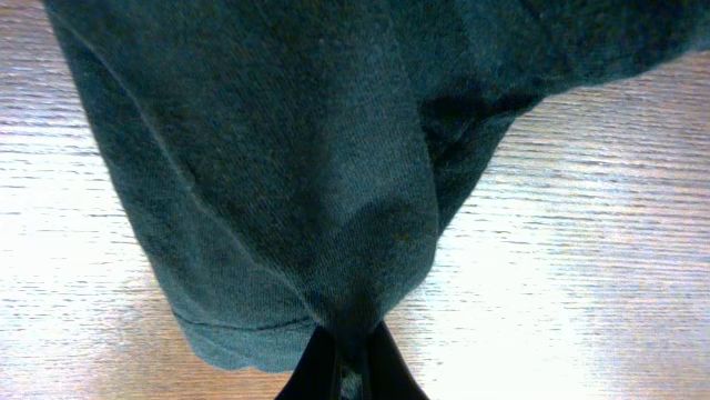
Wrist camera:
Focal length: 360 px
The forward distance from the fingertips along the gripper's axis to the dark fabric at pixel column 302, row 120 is 9 millimetres.
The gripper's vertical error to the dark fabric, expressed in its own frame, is 53 millimetres up.
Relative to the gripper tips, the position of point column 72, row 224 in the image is higher.
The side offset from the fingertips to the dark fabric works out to 11 millimetres left.
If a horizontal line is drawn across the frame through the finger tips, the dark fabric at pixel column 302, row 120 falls above it.
